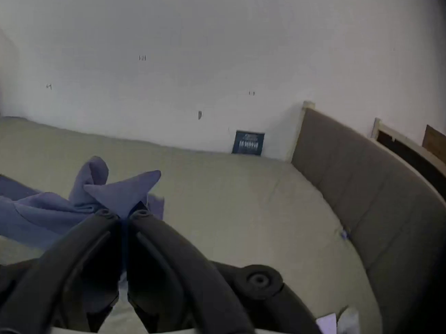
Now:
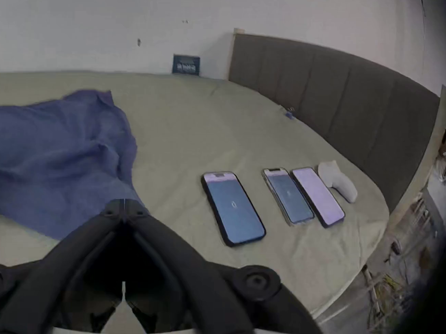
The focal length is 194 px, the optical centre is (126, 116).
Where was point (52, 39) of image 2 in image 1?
[108, 102]
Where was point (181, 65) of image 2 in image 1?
[243, 142]
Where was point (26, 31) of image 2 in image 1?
[81, 89]
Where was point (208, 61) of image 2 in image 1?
[272, 138]
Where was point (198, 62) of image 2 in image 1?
[262, 139]
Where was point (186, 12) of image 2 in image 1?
[254, 83]
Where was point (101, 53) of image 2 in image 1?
[158, 124]
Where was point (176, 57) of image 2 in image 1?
[239, 133]
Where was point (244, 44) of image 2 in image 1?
[314, 127]
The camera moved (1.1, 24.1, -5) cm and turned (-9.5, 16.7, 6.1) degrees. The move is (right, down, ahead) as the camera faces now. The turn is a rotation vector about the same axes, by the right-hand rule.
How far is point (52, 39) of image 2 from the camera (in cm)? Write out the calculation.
In image 1: (108, 102)
Lens distortion: too large to triangulate
Depth ≈ 108.1 cm
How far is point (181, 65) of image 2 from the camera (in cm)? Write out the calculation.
In image 1: (243, 142)
Lens distortion: too large to triangulate
Depth ≈ 116.0 cm
